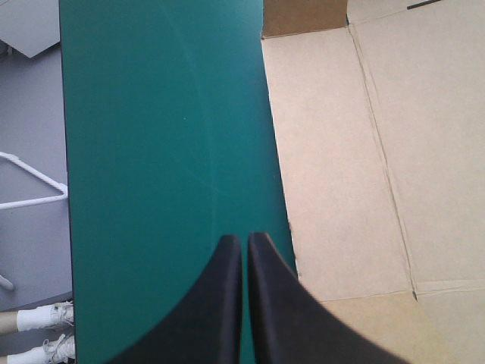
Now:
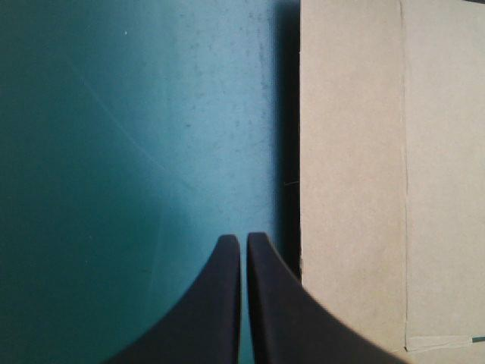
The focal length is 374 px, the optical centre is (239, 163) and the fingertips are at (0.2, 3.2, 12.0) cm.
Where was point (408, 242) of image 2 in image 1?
[395, 202]
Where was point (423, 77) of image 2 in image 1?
[382, 78]
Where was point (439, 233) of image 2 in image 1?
[427, 191]
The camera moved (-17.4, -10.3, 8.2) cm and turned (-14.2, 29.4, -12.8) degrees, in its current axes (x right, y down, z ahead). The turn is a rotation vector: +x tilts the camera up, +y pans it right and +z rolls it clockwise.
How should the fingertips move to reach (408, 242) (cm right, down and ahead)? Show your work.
In image 1: (395, 202)
Lens distortion: small
Without the rotation = (395, 202) rotated by (14.2, -29.4, 12.8) degrees = (194, 118)
Shift in x = 194 - 408 = -214 px
Pixels from centre = 194 - 239 = -45 px
Depth = (focal length × move right - pixels from centre × move ahead) / shift = (374 × (-17.4) - (-45) × 8.2) / (-214) = (-6507.6 - (-369)) / (-214) = -6138.6 / (-214) = 28.7 cm
Right of the camera = (x - centre x) × depth / focal length = (408 - 239) × 28.7 / 374 = 13.0 cm
Down from the camera = (y - centre y) × depth / focal length = (242 - 163) × 28.7 / 374 = 6.1 cm
From the fingertips = (right, down, depth) - fingertips = (13.0, 6.1, 28.7) - (0.2, 3.2, 12.0) = (12.8, 2.9, 16.7) cm
If I closed now, would that point be between the fingertips? no
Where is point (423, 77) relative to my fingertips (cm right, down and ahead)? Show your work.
In image 1: (382, 78)
Lens distortion: small
Without the rotation = (382, 78) rotated by (14.2, -29.4, 12.8) degrees = (213, -5)
Shift in x = 213 - 423 = -210 px
Pixels from centre = 213 - 239 = -26 px
Depth = (focal length × move right - pixels from centre × move ahead) / shift = (374 × (-17.4) - (-26) × 8.2) / (-210) = (-6507.6 - (-213.2)) / (-210) = -6294.4 / (-210) = 30.0 cm
Right of the camera ≈ 14.6 cm
Down from the camera ≈ -6.8 cm
From the fingertips = (right, down, depth) - fingertips = (14.6, -6.8, 30.0) - (0.2, 3.2, 12.0) = (14.4, -10.0, 18.0) cm
If I closed now, would that point be between the fingertips? no
